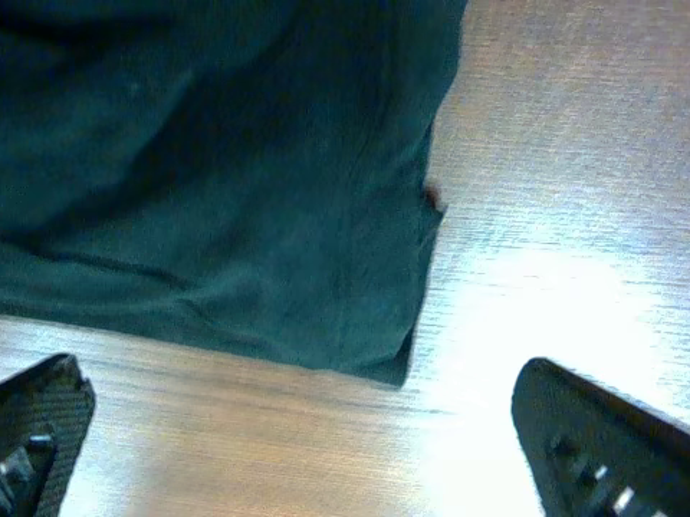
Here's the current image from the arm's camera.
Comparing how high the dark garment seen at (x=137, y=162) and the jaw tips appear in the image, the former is higher.
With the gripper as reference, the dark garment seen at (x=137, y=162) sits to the left.
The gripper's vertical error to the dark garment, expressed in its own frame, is 3.6 cm up.
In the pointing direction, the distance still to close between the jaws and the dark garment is 7.7 cm.
